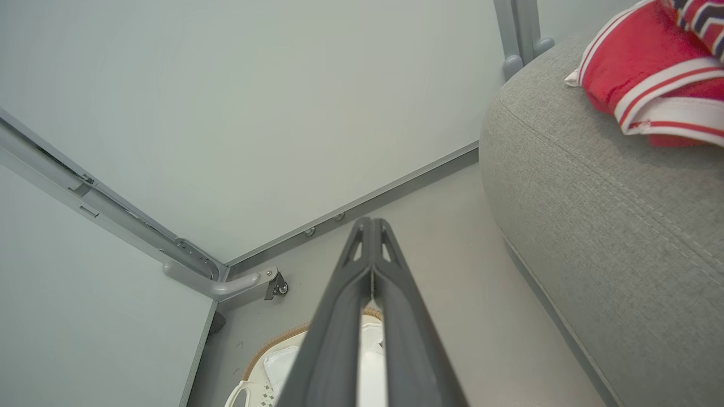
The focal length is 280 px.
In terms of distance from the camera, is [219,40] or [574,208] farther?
[219,40]

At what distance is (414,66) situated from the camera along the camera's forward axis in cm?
56.4

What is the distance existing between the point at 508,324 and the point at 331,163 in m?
0.496

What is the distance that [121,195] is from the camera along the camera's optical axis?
688mm

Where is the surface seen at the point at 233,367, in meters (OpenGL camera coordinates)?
(-0.326, -0.420, -0.696)

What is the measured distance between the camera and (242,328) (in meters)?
0.772

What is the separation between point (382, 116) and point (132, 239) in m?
0.654

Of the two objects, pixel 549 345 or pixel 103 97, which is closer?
pixel 549 345

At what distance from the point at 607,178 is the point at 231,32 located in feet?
1.947

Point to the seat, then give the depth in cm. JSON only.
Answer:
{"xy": [611, 186], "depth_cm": 19.8}

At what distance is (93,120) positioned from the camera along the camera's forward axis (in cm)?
56.2

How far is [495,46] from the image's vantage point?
1.805ft

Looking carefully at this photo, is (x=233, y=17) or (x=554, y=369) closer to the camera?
(x=554, y=369)

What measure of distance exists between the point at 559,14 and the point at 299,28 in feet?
1.650

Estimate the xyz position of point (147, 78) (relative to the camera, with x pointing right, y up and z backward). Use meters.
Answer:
(-0.419, 0.244, -0.526)

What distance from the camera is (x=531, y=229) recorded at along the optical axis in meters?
0.300

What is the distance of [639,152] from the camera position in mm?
189

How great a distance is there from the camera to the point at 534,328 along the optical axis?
1.429ft
